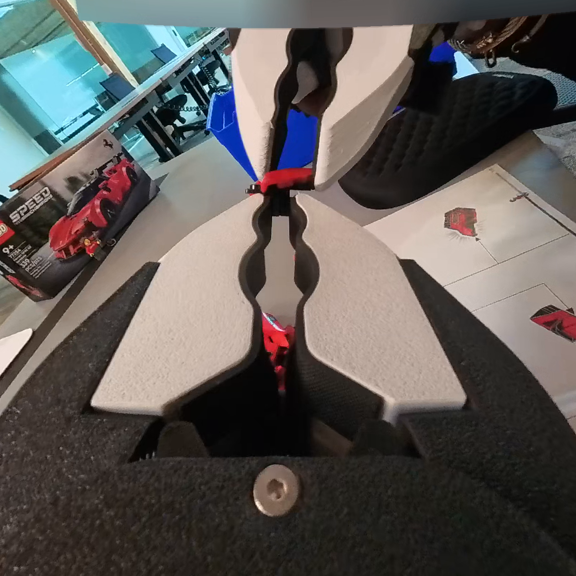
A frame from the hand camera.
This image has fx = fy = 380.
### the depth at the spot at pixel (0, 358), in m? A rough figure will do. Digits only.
0.51

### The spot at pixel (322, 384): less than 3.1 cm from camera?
no

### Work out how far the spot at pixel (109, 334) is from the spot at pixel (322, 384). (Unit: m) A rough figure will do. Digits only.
0.04

